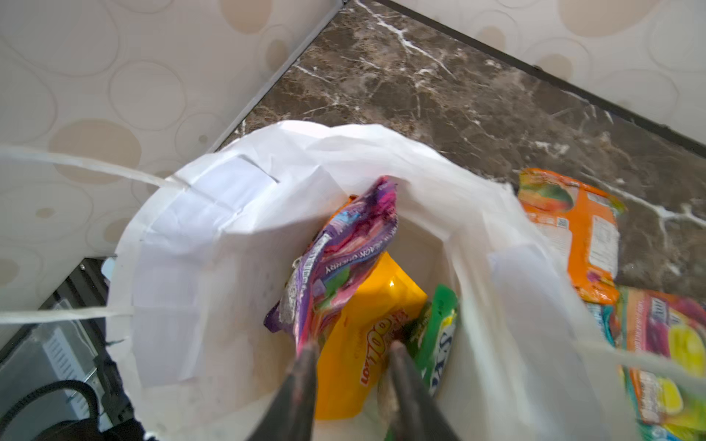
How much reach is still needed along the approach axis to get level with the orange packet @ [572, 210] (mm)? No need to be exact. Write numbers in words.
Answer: Two hundred eight millimetres.
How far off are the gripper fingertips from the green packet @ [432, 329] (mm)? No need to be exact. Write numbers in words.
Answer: One hundred thirty-one millimetres.
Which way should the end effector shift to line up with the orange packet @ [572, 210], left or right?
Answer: Right.
